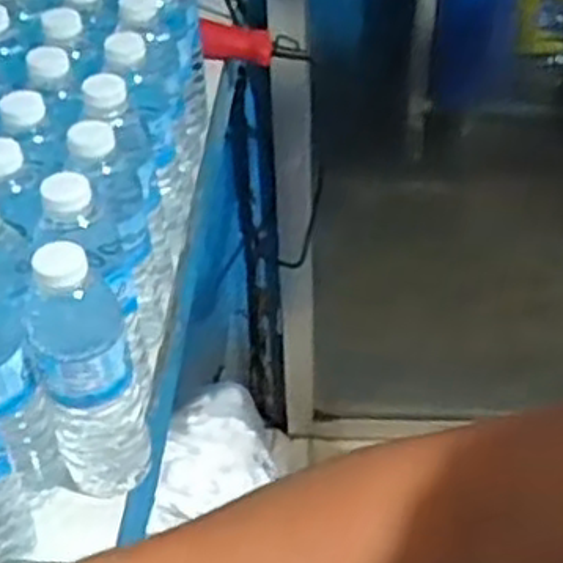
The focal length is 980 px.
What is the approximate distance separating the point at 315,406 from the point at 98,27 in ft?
3.31

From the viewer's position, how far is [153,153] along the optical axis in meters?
0.80

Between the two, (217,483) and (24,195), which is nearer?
(24,195)

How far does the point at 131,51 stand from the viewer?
78.4cm

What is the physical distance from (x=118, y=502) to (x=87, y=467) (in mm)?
35

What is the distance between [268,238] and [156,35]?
62.1 centimetres

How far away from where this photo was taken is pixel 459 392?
1866mm

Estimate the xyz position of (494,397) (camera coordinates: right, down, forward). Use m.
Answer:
(0.411, 0.223, 1.867)

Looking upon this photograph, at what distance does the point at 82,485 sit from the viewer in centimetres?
71.8

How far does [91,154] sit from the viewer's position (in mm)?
704

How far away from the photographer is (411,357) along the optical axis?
2158 mm

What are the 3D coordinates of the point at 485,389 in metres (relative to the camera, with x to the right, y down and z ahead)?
(0.400, 0.212, 1.903)

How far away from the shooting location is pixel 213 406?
111.7 centimetres

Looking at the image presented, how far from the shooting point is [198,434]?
3.487 feet

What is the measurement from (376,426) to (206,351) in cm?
35.2

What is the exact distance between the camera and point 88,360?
61.9cm

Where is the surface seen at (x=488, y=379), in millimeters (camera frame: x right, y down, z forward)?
(415, 198, 1943)

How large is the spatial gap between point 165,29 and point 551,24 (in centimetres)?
168.7

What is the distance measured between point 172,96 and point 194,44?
3.79 inches
